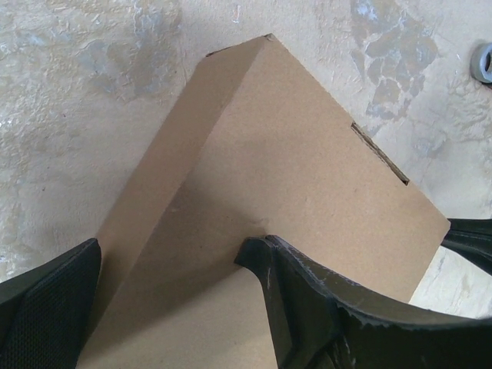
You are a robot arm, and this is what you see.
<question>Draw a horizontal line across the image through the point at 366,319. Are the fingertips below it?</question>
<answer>No.</answer>
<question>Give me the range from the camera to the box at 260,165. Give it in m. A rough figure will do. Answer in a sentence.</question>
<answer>The box at 260,165 sits about 0.14 m away.</answer>
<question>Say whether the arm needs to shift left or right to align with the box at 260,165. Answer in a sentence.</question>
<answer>I'd say right.</answer>
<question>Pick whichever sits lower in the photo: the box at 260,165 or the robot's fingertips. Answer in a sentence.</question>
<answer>The robot's fingertips are lower in the photo.</answer>
